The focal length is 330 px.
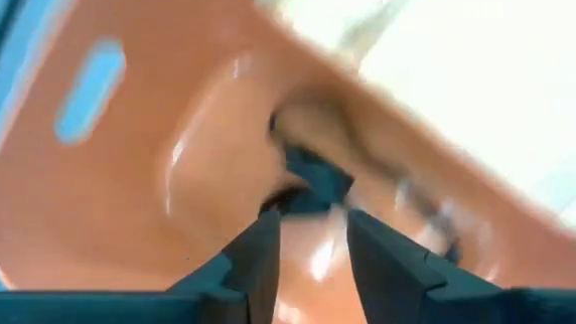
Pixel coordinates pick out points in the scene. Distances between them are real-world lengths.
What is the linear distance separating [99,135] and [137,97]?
0.03 metres

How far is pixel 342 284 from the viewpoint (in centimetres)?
23.7

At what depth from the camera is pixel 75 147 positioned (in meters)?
0.18

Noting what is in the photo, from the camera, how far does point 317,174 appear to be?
0.23m

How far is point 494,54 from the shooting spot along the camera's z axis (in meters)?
0.20

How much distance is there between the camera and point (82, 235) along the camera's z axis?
0.647 ft

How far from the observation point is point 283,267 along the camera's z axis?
9.77 inches

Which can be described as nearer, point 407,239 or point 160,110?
point 407,239

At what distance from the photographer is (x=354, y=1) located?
219mm

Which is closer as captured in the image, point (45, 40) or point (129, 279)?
point (45, 40)

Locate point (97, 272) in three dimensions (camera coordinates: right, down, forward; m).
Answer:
(-0.114, 0.066, 0.192)

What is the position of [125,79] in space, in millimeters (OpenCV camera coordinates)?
(-90, -45, 181)

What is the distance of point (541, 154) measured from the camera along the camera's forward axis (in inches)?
7.88

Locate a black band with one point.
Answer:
(311, 177)

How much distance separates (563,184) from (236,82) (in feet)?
0.74

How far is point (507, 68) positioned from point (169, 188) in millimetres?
248

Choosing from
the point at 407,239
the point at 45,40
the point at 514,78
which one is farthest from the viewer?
the point at 514,78

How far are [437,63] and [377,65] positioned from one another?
0.04 meters
